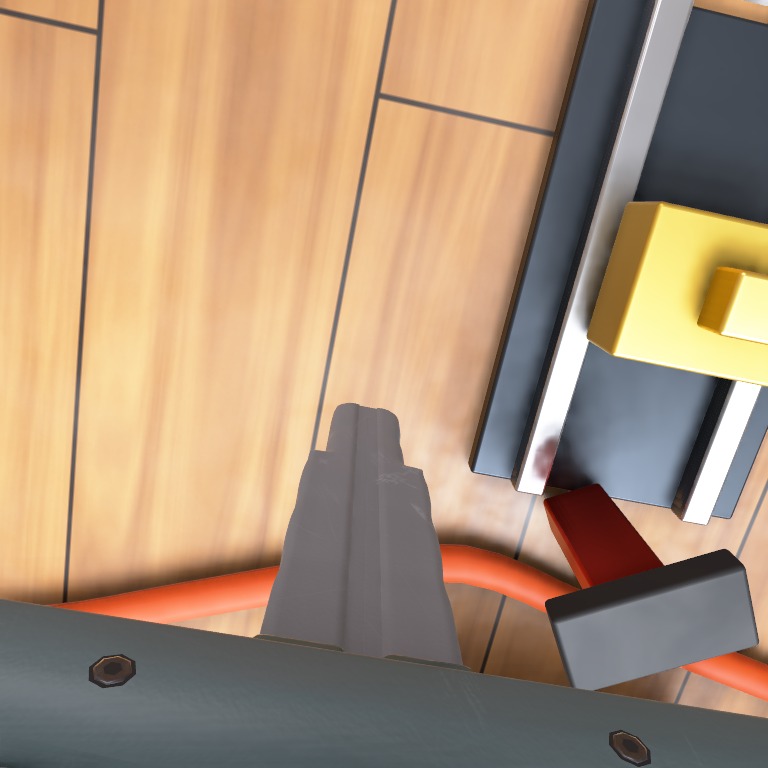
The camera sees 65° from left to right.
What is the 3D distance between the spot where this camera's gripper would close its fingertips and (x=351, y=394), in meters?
0.098

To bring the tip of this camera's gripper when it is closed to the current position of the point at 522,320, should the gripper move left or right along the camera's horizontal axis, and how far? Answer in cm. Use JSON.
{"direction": "right", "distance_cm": 7.2}

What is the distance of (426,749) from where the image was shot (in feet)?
0.208

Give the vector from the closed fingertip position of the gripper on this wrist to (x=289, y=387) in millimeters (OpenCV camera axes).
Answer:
(-40, -17, 95)

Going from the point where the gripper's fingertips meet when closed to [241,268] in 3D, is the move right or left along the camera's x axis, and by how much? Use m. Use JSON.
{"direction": "left", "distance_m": 0.060}

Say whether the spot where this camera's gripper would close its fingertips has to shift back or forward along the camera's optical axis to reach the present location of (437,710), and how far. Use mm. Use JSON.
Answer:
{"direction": "back", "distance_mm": 138}

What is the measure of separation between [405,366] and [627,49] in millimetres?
166

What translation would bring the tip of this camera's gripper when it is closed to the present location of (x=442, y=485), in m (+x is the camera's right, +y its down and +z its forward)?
(0.039, 0.035, 0.112)

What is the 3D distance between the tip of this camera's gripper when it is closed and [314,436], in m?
0.107

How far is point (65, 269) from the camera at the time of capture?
28.5 centimetres

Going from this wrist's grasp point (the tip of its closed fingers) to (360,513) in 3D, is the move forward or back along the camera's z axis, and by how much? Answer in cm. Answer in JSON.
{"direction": "back", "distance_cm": 7.5}

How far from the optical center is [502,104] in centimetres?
26.6

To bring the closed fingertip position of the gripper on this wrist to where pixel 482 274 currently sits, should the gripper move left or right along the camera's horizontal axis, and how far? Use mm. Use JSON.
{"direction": "right", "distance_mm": 55}

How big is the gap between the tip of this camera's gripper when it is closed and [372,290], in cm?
10.4

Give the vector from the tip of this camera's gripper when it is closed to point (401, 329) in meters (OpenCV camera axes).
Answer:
(0.016, -0.045, 0.087)

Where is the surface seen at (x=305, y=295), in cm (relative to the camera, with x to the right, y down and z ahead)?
(-3.8, -4.2, 28.9)

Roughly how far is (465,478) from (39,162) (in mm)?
252

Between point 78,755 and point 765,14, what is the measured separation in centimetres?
33.7

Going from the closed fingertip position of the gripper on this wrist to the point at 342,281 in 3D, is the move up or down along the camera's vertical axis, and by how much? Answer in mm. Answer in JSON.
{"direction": "up", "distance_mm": 68}

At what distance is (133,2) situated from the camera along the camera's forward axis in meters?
0.254
